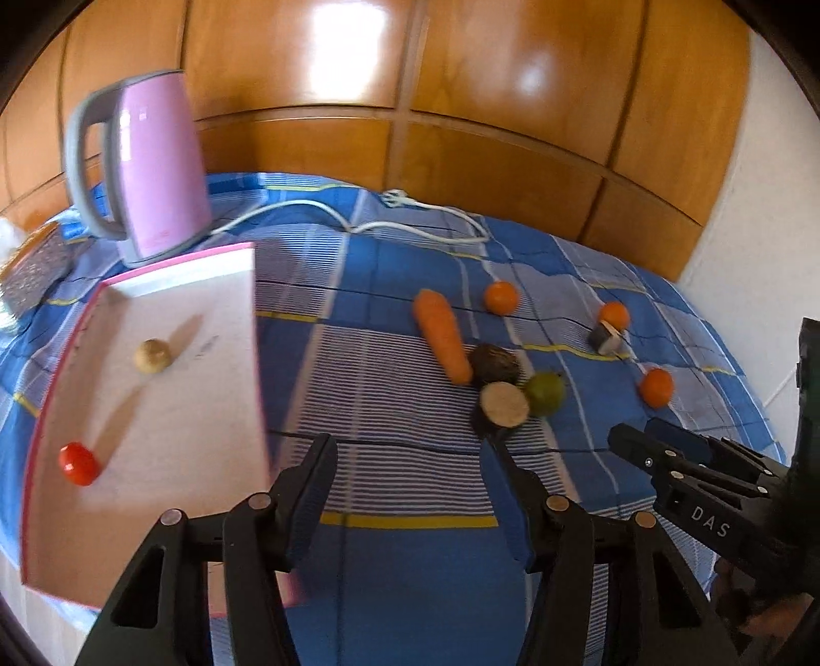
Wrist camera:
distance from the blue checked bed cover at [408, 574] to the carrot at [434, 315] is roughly 18.3 centimetres
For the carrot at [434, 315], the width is 2.5 centimetres.
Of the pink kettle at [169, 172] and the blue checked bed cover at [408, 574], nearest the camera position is the blue checked bed cover.
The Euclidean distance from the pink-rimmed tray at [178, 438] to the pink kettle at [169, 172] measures 29.3 centimetres.
